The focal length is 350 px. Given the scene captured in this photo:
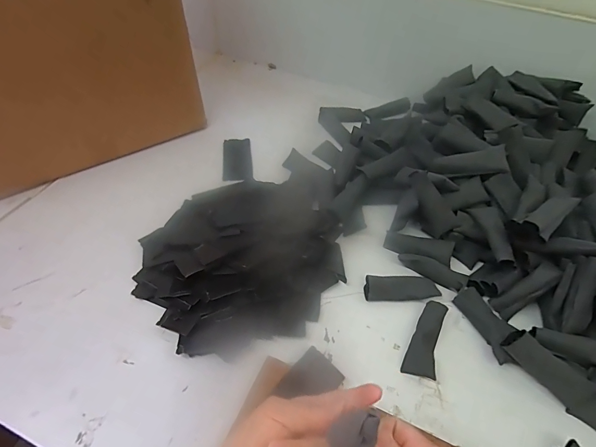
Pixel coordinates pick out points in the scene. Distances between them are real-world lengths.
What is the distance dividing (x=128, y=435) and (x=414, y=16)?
98.2cm

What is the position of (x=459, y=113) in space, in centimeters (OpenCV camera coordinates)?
(29.3, -20.0, 64.1)

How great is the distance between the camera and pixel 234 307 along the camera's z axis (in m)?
0.479

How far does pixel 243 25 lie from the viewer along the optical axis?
0.915m

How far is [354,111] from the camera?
0.808m

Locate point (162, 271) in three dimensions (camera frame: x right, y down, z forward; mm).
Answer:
(-199, 71, 519)

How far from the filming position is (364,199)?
619 mm

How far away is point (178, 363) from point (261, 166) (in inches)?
15.38

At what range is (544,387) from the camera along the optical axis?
1.456 feet

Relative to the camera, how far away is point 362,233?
23.11 inches

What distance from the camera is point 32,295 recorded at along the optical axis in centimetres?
50.5

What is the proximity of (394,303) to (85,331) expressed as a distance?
43.0 centimetres

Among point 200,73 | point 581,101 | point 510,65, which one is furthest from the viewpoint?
point 200,73

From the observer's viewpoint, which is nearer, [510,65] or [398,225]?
[398,225]

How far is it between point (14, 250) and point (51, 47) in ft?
1.070

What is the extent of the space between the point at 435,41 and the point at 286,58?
1.232ft

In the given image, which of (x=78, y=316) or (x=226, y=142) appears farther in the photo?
(x=226, y=142)

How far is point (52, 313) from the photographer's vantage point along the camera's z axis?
49.2 cm

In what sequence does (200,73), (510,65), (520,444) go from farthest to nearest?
(200,73) → (510,65) → (520,444)

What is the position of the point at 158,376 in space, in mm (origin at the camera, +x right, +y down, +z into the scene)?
(-174, 191, 441)

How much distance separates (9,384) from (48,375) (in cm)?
4.2

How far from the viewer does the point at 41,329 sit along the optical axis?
1.568 feet
